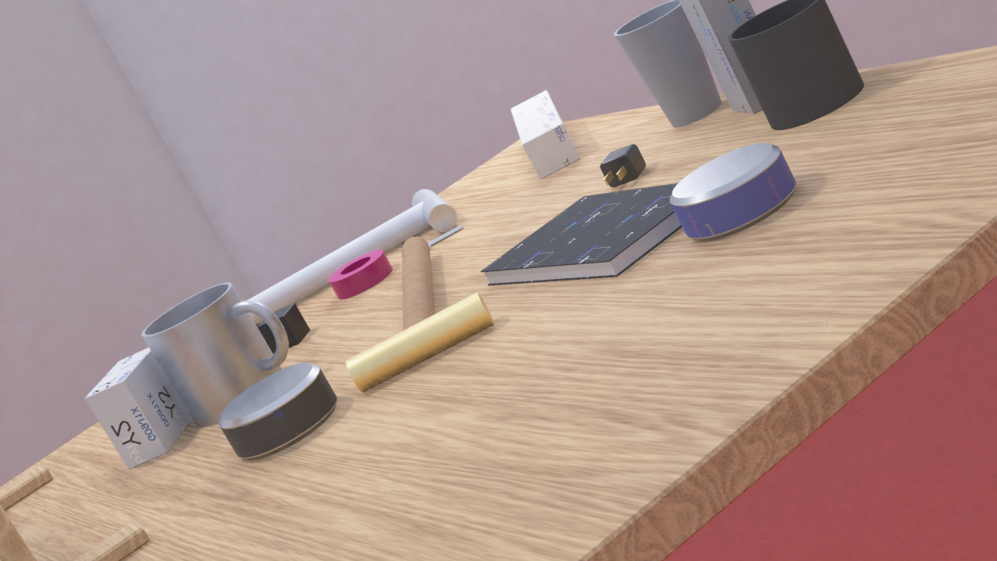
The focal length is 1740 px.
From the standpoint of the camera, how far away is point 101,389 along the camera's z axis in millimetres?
1396

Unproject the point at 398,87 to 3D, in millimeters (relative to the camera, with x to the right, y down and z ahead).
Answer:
(-293, -564, 5083)

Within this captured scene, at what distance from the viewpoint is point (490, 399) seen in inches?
44.54

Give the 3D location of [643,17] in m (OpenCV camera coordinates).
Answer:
(0.131, -0.238, 1.572)

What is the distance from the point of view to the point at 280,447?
4.104ft

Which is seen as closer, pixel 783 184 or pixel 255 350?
pixel 783 184

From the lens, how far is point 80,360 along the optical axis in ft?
15.61

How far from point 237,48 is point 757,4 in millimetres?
1570

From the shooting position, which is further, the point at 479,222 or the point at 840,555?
the point at 840,555

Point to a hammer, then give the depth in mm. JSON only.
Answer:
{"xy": [418, 323], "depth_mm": 1280}

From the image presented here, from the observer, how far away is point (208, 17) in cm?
518.0

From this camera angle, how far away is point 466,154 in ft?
16.75

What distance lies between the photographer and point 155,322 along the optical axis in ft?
4.75

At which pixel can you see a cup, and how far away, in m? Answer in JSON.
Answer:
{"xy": [671, 63], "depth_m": 1.521}

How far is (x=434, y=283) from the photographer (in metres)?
1.48

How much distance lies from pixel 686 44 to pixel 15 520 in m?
0.70

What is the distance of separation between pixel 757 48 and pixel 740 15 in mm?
108

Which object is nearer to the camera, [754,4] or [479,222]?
[479,222]

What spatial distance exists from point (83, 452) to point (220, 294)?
0.713ft
